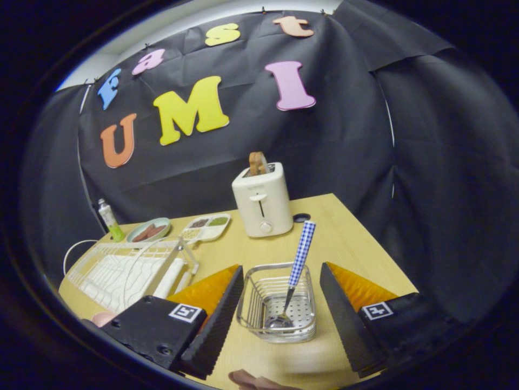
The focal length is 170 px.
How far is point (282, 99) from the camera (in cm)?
58.4
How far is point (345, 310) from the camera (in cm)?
7.6
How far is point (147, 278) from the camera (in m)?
0.26
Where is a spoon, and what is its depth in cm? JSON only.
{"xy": [309, 225], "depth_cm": 16.6}
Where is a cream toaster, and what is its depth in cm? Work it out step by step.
Position in the image: (261, 194)
Endpoints: (237, 206), (288, 195)
Span in the image = √((288 - 237)² + (206 - 195)²) = 52 px
Actual span ≈ 12.1 cm
Distance from the camera = focal length · actual span / span in the image = 170 · 12.1 / 52 = 39.6 cm
